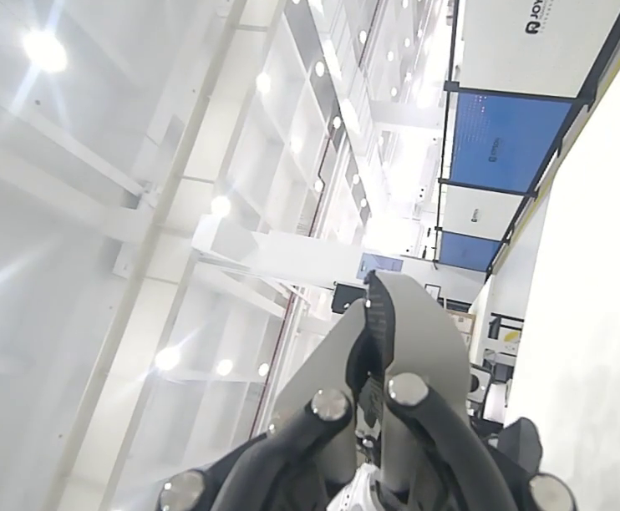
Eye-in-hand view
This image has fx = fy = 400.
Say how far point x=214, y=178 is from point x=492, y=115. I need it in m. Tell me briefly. The distance is about 4.38 m.
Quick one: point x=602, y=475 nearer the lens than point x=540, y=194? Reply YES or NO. YES
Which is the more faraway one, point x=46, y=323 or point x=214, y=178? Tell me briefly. I think point x=214, y=178.
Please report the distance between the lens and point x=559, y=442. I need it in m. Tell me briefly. Estimated at 0.35 m.
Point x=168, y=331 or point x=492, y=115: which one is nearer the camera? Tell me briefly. Going with point x=492, y=115.
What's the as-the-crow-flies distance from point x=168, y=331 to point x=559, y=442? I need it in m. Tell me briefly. roughly 5.87 m
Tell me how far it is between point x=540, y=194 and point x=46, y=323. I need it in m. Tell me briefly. roughly 5.73 m
